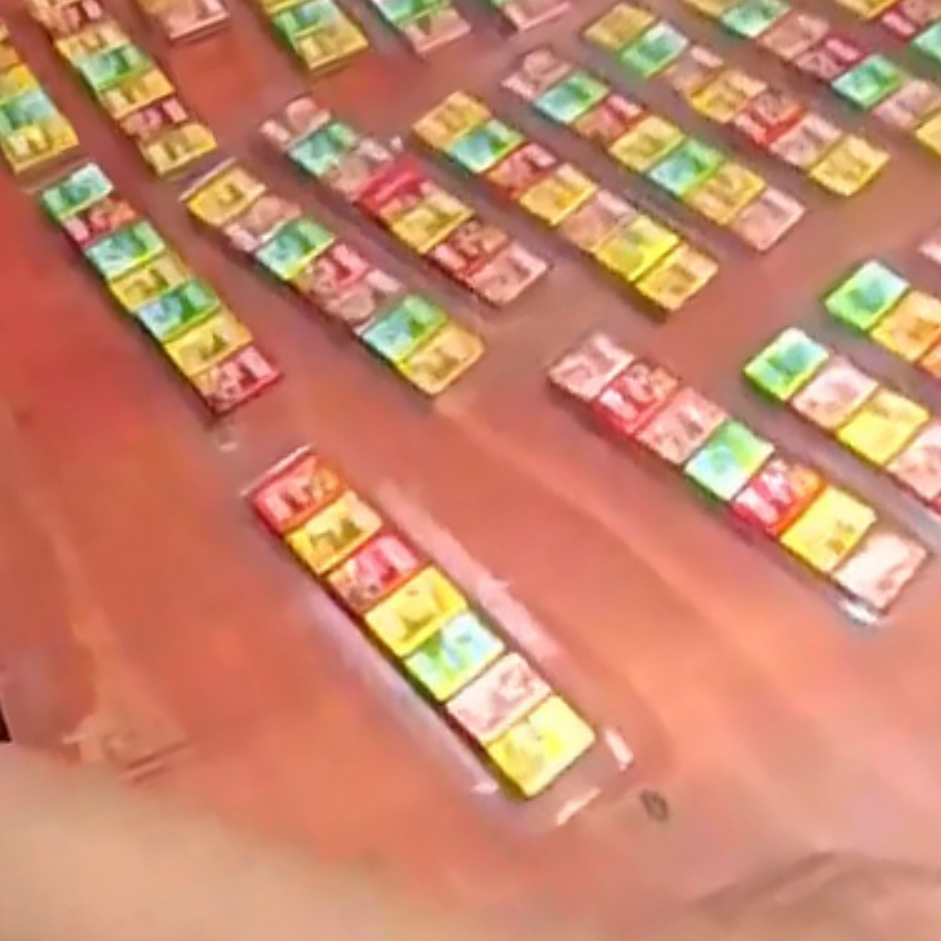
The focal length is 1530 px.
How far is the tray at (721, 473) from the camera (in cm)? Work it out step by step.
Opposite edges: (579, 344), (904, 593)
Physical span ≈ 12.1 cm
Span in pixels = √((904 - 579)² + (593 - 344)²) = 409 px
Distance from the camera = focal length · physical span / span in pixels = 1530 · 12.1 / 409 = 45.3 cm
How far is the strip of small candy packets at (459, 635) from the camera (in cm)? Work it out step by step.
Opposite edges: (261, 475), (590, 797)
Physical span ≈ 12.9 cm
Span in pixels = √((590 - 261)² + (797 - 475)²) = 460 px
Distance from the camera = focal length · physical span / span in pixels = 1530 · 12.9 / 460 = 42.9 cm
